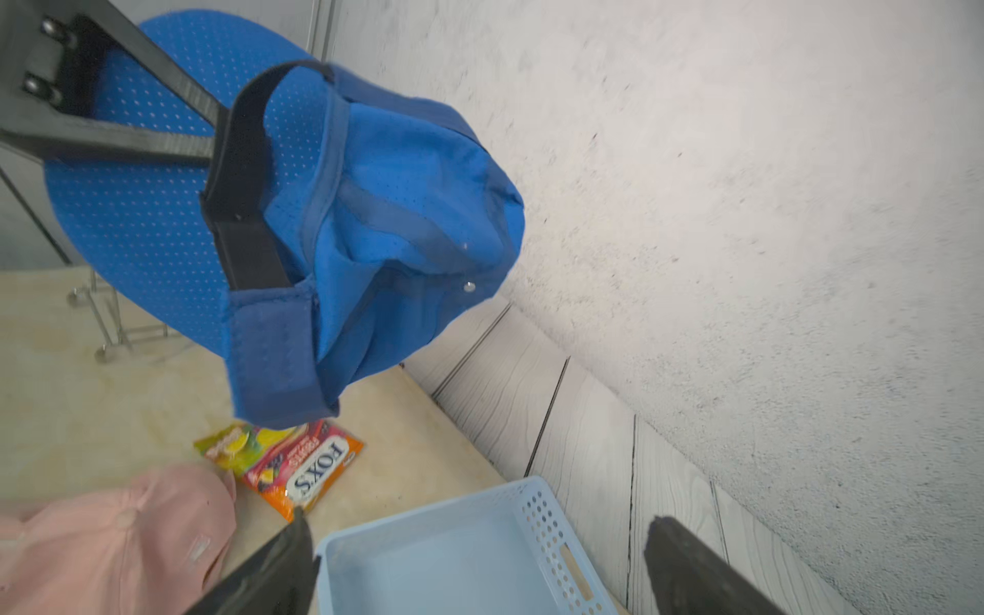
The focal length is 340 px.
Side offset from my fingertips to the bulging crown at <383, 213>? left 4.8 cm
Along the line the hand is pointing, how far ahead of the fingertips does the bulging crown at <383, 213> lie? 10.0 cm
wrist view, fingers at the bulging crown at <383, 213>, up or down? up
